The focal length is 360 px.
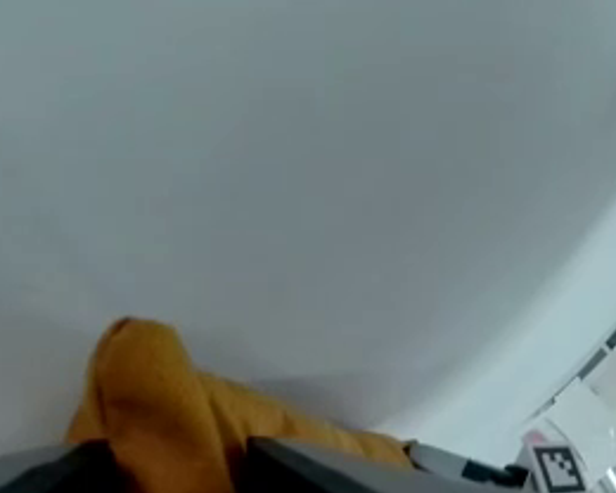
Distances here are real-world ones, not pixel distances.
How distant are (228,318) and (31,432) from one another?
10.8 cm

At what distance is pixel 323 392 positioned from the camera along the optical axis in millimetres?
219

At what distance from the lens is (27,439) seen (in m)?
0.116

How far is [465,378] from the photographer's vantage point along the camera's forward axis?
0.418m

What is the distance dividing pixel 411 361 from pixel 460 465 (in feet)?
0.421

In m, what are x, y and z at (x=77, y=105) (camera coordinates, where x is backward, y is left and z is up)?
(-0.079, 0.059, 0.040)

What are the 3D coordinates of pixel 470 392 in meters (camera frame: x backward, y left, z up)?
(-0.503, -0.239, -0.198)

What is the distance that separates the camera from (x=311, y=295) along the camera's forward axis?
168 mm

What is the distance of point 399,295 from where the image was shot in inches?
8.43

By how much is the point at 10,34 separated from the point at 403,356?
0.279m

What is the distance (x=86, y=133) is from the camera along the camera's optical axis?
0.273 ft

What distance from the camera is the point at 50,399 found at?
11.4 centimetres

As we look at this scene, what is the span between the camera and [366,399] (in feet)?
0.882

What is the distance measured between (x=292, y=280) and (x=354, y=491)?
0.095m

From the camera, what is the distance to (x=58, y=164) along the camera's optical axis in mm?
81

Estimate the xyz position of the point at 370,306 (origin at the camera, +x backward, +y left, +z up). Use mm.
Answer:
(-202, -35, -32)

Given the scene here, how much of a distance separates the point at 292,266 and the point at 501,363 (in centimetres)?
46.2

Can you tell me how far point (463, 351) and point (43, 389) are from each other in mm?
346
